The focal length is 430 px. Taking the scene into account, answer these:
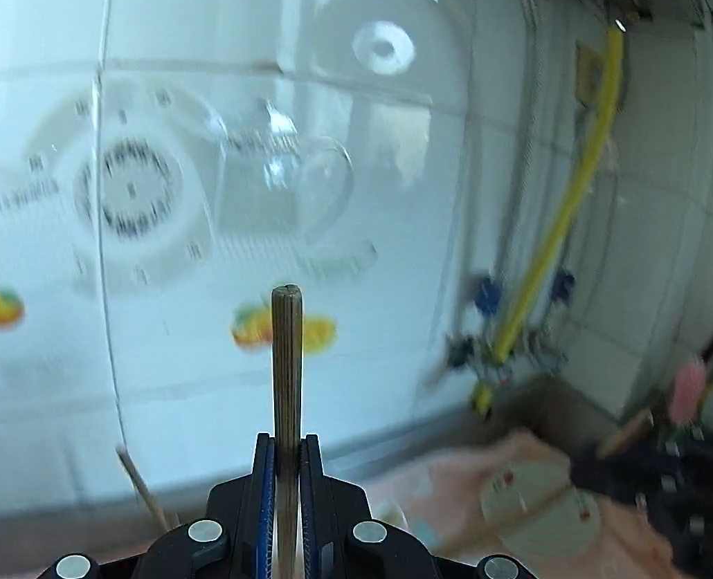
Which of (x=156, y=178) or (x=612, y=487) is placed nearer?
(x=612, y=487)

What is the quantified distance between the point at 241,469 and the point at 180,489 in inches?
2.57

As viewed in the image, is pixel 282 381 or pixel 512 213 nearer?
pixel 282 381

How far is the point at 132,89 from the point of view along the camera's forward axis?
228mm

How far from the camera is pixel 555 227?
1.469 feet

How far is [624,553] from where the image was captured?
41.3 cm

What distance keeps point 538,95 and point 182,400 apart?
0.513 m

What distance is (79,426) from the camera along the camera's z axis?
27.4cm

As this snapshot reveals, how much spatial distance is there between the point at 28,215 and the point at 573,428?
76.2 centimetres

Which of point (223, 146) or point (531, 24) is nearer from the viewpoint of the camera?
point (223, 146)

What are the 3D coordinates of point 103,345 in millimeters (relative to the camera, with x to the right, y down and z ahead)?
(-184, 38, 270)

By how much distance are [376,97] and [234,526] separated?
336 millimetres

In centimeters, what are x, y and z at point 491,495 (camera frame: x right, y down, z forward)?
(19.4, 27.2, 51.6)

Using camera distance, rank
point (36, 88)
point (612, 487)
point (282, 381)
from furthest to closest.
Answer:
point (36, 88) > point (612, 487) > point (282, 381)

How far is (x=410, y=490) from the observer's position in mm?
498

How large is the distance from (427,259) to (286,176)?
17.6 cm

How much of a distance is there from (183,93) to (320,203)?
13.9 centimetres

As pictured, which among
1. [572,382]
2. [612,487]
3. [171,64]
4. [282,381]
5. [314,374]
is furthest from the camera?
[572,382]

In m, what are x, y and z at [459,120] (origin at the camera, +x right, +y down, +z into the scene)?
(0.105, -0.168, 0.392)

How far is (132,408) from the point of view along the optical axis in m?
0.298

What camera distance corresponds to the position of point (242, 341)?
0.338 metres

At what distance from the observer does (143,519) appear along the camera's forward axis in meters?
0.308

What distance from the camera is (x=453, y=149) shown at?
0.400 metres
